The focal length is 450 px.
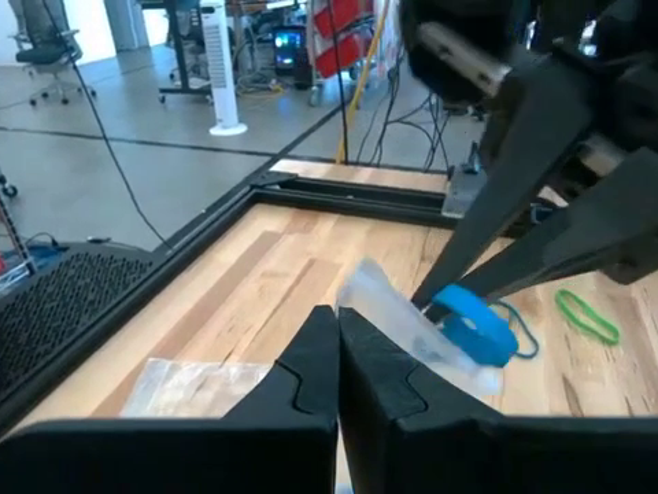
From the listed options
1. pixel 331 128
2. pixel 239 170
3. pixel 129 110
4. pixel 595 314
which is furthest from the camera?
pixel 129 110

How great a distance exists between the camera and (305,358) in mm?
75

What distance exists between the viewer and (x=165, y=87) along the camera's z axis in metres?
4.57

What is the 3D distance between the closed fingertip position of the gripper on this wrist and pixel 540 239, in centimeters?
7.2

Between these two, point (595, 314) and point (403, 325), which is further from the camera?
point (595, 314)

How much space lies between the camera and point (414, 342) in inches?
5.07

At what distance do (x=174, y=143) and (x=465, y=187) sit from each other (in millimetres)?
3079

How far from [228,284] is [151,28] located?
558.9 centimetres

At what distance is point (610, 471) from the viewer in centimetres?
3.8

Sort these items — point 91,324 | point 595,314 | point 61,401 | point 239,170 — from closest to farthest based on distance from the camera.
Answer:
point 61,401 → point 91,324 → point 595,314 → point 239,170

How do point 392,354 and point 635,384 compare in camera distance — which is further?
point 635,384

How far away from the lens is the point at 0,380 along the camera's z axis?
576mm

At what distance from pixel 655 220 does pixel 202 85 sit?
4642 mm

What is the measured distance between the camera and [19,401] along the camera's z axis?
0.35m

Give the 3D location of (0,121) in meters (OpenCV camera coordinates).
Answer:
(-3.194, -1.223, 4.043)

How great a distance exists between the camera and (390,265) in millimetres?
549

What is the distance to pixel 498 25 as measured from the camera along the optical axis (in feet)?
0.55

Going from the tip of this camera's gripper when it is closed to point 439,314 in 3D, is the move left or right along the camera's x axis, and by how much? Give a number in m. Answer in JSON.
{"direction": "right", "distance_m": 0.032}

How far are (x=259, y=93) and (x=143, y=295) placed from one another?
4.44 m

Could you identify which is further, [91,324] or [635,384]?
[91,324]

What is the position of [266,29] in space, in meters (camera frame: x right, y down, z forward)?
(-0.671, -2.308, 4.681)

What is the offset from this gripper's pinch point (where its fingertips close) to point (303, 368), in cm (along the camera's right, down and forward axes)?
(-0.5, -0.1, -3.9)

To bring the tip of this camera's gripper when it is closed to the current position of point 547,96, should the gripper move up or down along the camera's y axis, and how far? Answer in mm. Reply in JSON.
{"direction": "up", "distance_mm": 66}

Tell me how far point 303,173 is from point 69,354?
48.4 centimetres

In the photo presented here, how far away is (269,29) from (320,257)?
4702 millimetres

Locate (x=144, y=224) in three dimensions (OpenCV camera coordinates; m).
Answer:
(-0.956, -0.117, 2.226)

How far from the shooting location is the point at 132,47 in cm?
511.6
